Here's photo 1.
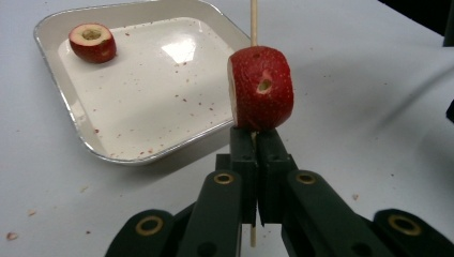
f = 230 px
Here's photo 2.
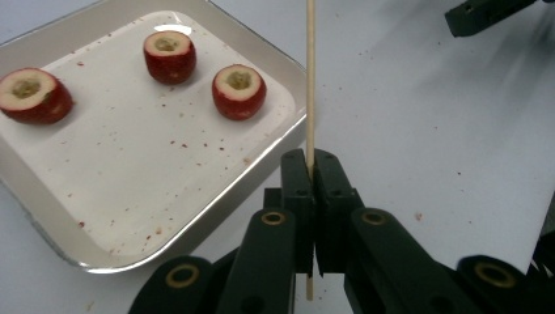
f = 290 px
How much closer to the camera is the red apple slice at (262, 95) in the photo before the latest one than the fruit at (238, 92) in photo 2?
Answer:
3.2 inches
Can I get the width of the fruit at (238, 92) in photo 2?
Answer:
1.1 inches
